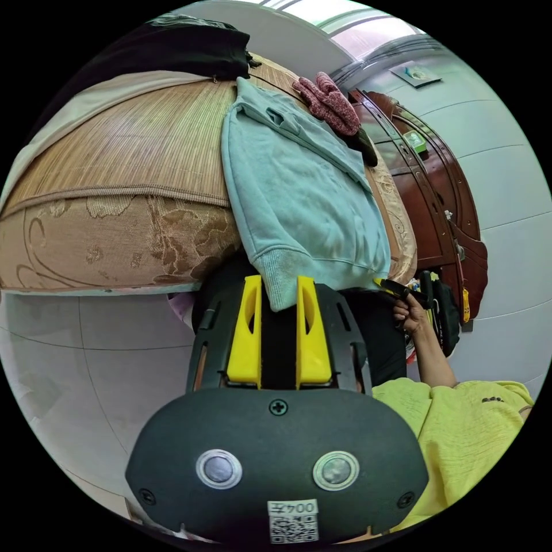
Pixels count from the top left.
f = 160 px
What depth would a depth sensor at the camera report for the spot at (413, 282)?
It's about 75.9 cm away.
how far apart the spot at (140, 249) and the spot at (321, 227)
Around 32.3 cm.
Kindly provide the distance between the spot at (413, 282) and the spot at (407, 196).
It's about 59.5 cm.
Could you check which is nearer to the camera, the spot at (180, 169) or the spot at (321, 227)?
The spot at (180, 169) is closer to the camera.
